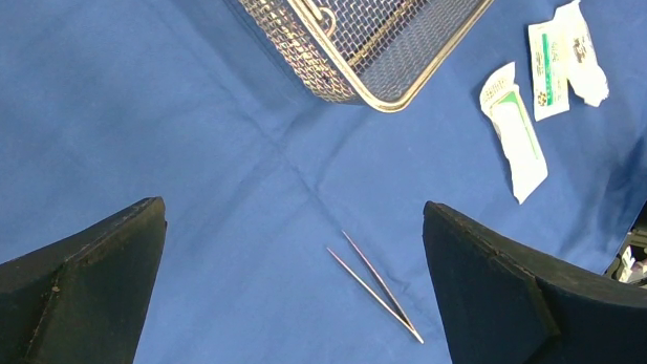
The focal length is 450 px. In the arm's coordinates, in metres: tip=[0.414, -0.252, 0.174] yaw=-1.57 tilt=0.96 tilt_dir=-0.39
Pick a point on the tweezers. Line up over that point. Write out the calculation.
Tweezers: pixel (396, 313)
Spot straight below the gripper: (181, 179)
Error right in the image ≈ 0.178 m
Error up in the image ≈ -0.116 m
Image right, in the arm's axes = (cos(yaw), sin(yaw)) = (cos(-1.57), sin(-1.57)) = (0.001, -1.000)
Image up, in the arm's axes = (-sin(yaw), cos(yaw)) = (1.000, 0.001)
Move = error right × image right + error up × image up = 0.178 × (0.001, -1.000) + (-0.116) × (1.000, 0.001) = (-0.116, -0.178) m
New position = tip + move = (0.414, -0.252) + (-0.116, -0.178) = (0.298, -0.430) m
Length of the move = √((-0.116)² + (-0.178)²) = 0.212 m
Lined up before the move (within 0.02 m)? 0.212 ≥ 0.02, so no
